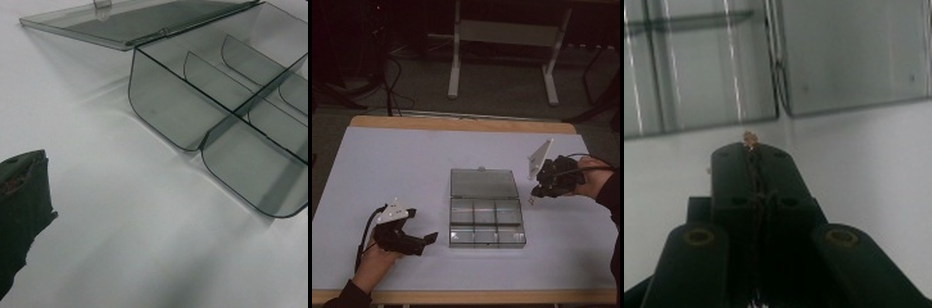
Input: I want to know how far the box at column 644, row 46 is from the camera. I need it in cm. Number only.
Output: 22.0
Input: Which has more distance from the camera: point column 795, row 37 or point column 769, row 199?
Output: point column 795, row 37
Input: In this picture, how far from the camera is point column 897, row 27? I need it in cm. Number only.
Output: 27.1
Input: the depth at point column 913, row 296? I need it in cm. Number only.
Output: 6.3
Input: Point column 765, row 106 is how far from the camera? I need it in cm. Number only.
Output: 24.6
